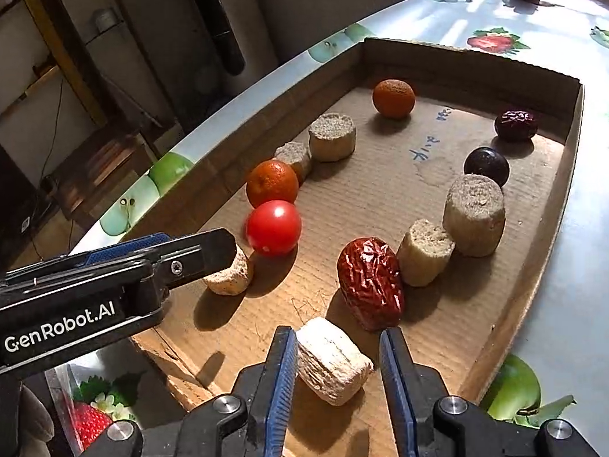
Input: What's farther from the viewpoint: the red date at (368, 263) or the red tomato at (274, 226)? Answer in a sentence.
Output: Of the red date at (368, 263) and the red tomato at (274, 226), the one farther from the camera is the red tomato.
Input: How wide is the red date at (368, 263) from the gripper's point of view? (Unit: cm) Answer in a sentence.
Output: Side to side, the width of the red date at (368, 263) is about 2.7 cm.
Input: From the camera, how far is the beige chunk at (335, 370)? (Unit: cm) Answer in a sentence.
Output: From the viewpoint of this photo, the beige chunk at (335, 370) is 12.7 cm away.
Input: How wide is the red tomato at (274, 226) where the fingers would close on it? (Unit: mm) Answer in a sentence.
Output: A grasp on the red tomato at (274, 226) requires a jaw opening of about 29 mm.
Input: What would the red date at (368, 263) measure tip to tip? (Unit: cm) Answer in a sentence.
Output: Judging from the image, the red date at (368, 263) is about 4.1 cm long.
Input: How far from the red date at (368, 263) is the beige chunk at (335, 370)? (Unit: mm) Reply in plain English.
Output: Straight-line distance, the beige chunk at (335, 370) to the red date at (368, 263): 48 mm.
